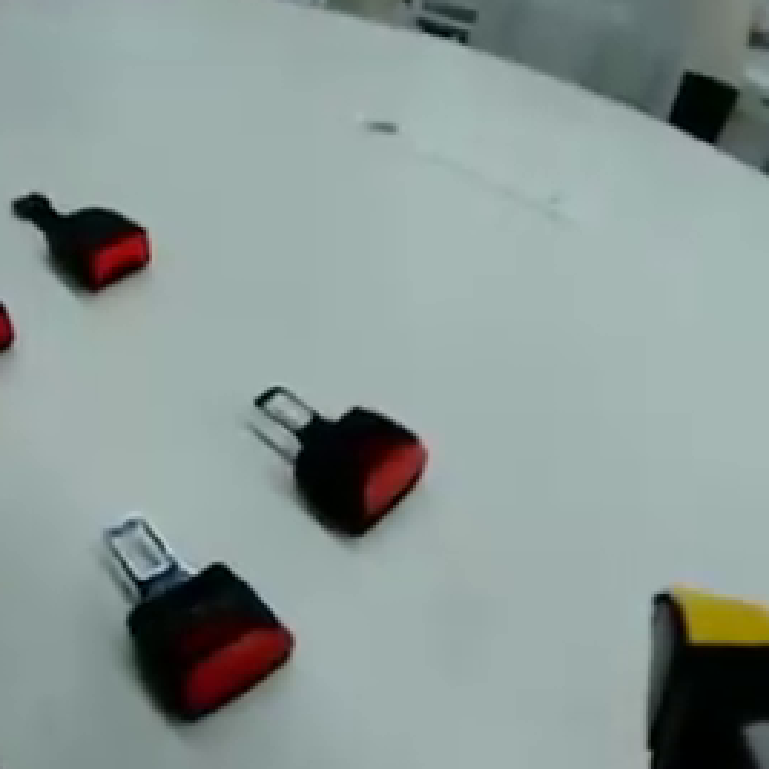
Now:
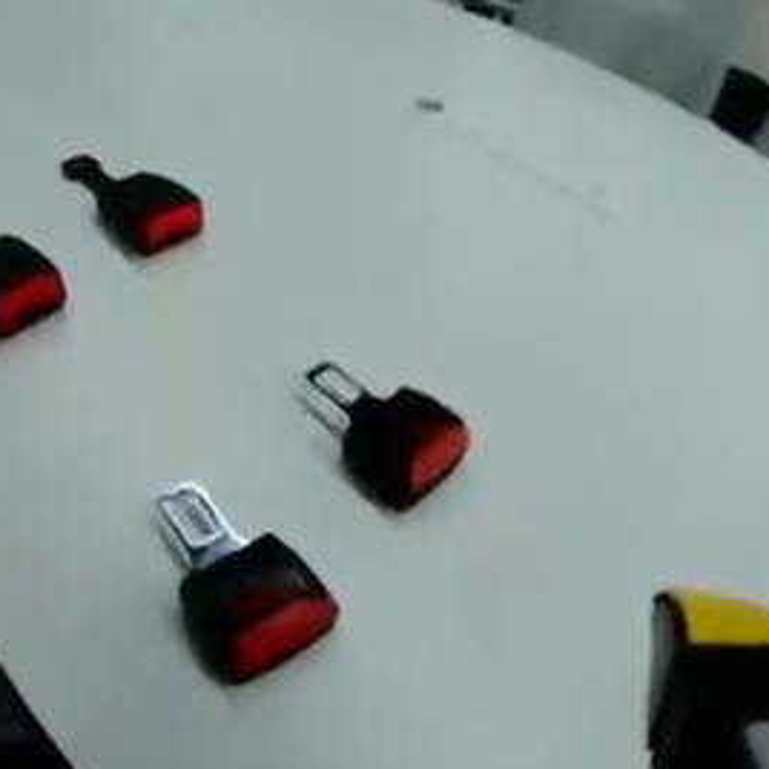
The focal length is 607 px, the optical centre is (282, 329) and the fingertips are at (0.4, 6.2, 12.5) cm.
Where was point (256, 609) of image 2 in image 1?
[207, 642]
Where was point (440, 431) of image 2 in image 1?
[394, 450]
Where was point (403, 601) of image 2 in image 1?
[363, 626]
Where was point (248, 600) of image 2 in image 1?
[198, 633]
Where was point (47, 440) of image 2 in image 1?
out of view
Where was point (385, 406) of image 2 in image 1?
[336, 427]
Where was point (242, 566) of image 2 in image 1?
[191, 598]
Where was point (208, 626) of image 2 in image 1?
[158, 661]
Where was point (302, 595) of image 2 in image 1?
[254, 626]
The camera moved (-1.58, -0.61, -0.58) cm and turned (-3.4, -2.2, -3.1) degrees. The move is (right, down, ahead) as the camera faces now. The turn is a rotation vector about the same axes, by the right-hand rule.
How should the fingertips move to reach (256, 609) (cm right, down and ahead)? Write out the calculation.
Match in image 1: (207, 642)
Lens distortion: too large to triangulate
Depth by eye ≈ 20.9 cm
Right of the camera ≈ -1.0 cm
Down from the camera ≈ 10.5 cm
From the fingertips = (right, down, depth) − fingertips = (-1.0, 10.5, 20.9) − (0.4, 6.2, 12.5) = (-1.4, 4.3, 8.4) cm
Between the fingers? no
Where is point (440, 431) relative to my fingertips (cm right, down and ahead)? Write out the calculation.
Match in image 1: (394, 450)
Lens distortion: too large to triangulate
Depth by eye ≈ 27.3 cm
Right of the camera ≈ 7.4 cm
Down from the camera ≈ 4.8 cm
From the fingertips = (right, down, depth) − fingertips = (7.4, 4.8, 27.3) − (0.4, 6.2, 12.5) = (7.0, -1.4, 14.8) cm
Between the fingers? no
